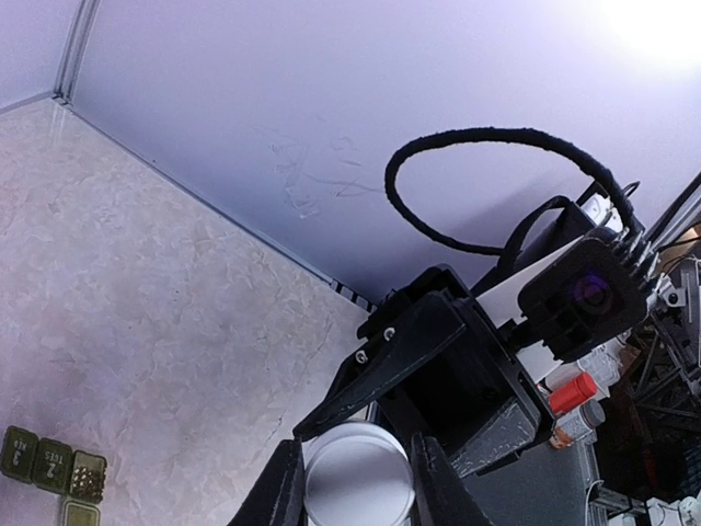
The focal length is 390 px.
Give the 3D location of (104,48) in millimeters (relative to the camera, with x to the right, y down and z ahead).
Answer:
(-438, -381, 515)

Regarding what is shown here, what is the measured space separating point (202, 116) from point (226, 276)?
0.913 ft

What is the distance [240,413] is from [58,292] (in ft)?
0.753

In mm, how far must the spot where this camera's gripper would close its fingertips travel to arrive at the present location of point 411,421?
91

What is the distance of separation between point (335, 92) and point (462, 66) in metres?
0.181

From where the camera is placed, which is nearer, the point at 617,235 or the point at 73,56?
the point at 617,235

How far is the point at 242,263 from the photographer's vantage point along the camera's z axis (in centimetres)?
51.3

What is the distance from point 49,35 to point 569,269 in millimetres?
765

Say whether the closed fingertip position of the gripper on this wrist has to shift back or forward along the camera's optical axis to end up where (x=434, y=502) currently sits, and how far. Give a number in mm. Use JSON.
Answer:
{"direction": "back", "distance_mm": 29}

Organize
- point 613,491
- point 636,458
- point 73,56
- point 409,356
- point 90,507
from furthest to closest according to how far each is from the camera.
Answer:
point 636,458 > point 613,491 > point 73,56 > point 90,507 > point 409,356

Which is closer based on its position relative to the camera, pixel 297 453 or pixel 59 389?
pixel 297 453

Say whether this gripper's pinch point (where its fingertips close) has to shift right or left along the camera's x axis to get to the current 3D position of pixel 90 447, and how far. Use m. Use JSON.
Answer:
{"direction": "left", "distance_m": 0.221}

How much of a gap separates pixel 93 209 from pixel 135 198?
0.068 metres

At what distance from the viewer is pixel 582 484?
563mm

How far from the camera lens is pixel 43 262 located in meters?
0.326

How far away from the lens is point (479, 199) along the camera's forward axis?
0.555m

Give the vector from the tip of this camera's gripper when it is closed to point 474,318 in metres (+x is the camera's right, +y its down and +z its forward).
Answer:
(0.053, -0.027, 0.069)

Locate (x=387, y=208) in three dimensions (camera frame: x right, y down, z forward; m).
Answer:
(0.055, -0.085, 0.593)

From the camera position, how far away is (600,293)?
0.361 ft

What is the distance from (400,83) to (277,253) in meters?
0.306

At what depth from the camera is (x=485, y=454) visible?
0.413ft

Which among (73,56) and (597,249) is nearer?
(597,249)

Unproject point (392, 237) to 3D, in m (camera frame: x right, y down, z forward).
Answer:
(0.065, -0.042, 0.616)

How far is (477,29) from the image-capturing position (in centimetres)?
42.8

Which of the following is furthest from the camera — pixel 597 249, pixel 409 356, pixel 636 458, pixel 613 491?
pixel 636 458

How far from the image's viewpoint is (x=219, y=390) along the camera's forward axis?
0.364m

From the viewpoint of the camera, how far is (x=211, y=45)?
0.496m
